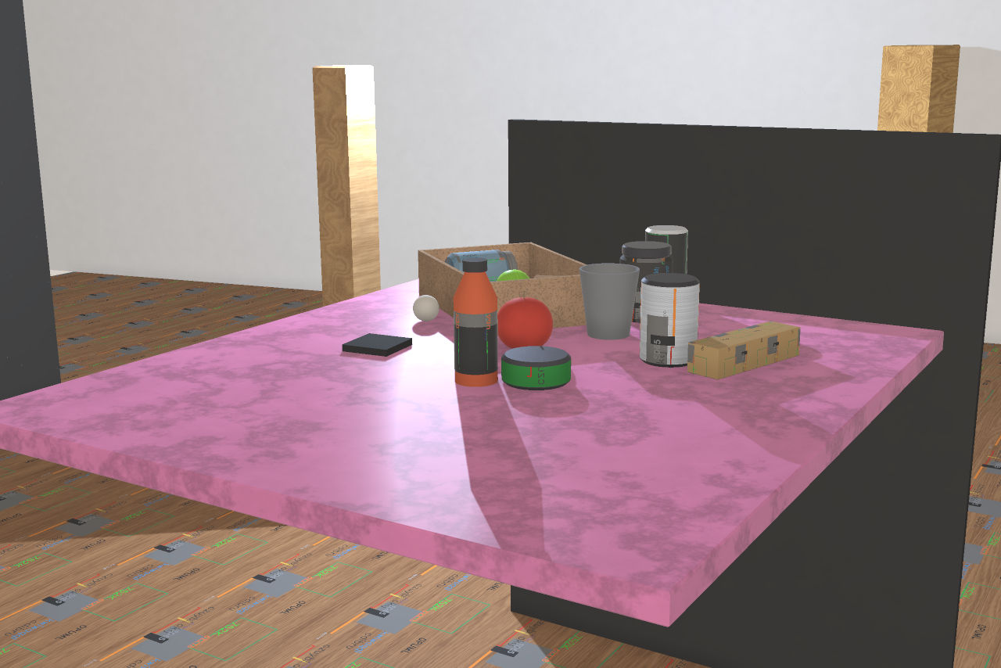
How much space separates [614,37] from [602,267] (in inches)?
140.12

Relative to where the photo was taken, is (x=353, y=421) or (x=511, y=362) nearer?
(x=353, y=421)

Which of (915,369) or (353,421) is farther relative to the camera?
(915,369)

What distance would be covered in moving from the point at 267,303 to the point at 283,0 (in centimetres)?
143.5

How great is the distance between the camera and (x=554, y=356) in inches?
56.19

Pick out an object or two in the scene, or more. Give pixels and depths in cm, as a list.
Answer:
- tile (377, 344): 159.2 cm
- ball (425, 307): 174.2 cm

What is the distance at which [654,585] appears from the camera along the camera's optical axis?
0.903 meters

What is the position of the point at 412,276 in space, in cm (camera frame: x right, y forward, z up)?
(-42.2, 565.1, 27.5)

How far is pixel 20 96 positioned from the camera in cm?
396.9

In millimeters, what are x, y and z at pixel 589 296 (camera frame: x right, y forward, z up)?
(123, 1637, 53)

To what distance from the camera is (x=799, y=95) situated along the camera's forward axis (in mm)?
4809

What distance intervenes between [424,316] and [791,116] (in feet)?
11.378

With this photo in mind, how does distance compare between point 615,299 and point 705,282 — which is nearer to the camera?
point 615,299

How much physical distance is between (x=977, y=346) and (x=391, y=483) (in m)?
1.198

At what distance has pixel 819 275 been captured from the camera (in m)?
2.033

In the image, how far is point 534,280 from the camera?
66.44 inches

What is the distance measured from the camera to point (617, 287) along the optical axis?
1.619 m

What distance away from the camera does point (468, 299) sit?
140.3 centimetres
